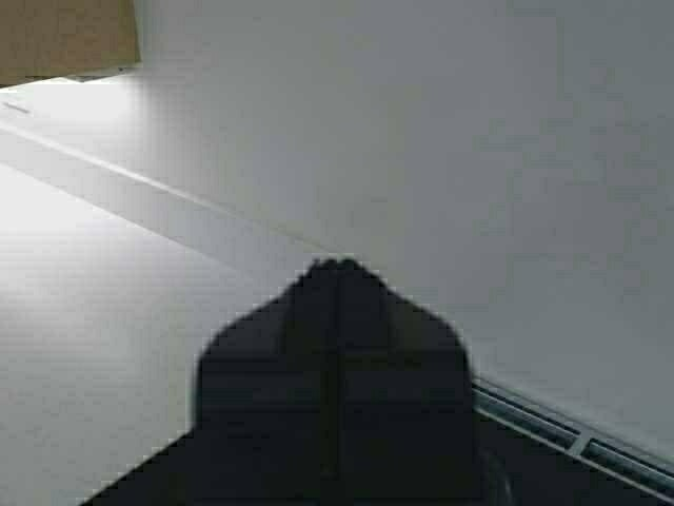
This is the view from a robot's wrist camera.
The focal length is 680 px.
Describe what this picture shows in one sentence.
A dark gripper is seen in front of plain white and grey surfaces, with part of a tan, box-like object at the top left and a slotted metal strip at the lower right.
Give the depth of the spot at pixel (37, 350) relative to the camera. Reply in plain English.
The depth is 90.4 cm.
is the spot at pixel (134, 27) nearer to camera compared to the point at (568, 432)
no
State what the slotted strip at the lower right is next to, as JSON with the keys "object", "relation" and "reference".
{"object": "slotted strip", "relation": "next to", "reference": "pale grey surface"}
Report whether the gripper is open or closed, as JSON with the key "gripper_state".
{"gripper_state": "closed"}
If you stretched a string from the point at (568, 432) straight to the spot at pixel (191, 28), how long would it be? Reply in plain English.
Straight line: 77.6 cm.
